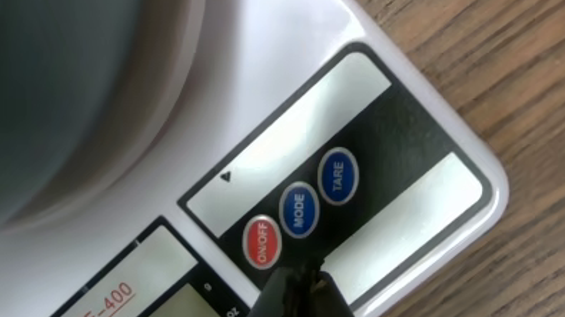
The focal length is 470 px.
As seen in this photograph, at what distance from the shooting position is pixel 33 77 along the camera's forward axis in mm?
64

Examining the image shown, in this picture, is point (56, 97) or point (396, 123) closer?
point (56, 97)

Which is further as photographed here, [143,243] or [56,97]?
[143,243]

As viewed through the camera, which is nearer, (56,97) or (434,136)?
(56,97)

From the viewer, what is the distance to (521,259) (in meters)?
0.14

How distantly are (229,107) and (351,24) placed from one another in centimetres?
3.9

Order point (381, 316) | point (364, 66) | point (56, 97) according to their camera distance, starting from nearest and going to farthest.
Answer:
point (56, 97)
point (364, 66)
point (381, 316)

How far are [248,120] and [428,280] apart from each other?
7.4 centimetres

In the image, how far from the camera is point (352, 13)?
0.388 ft

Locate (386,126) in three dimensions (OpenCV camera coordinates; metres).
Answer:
(0.028, -0.009, 0.122)

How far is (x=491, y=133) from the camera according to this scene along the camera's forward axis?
5.27 inches

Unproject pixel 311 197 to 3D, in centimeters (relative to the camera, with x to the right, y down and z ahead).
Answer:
(0.8, 1.1, 12.8)

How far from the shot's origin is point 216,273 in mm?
136

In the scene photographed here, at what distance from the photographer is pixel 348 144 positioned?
0.12 meters

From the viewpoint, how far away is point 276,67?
0.404ft

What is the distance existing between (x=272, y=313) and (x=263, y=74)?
0.07m

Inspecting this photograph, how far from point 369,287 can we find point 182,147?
6.5 cm

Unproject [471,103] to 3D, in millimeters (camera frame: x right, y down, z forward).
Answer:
(56, -16, 134)

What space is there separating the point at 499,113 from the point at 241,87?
7.6cm

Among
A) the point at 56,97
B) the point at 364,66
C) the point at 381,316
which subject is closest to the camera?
the point at 56,97

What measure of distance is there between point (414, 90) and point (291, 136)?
0.04 meters

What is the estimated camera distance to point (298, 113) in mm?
124

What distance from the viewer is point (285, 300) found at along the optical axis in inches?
3.08
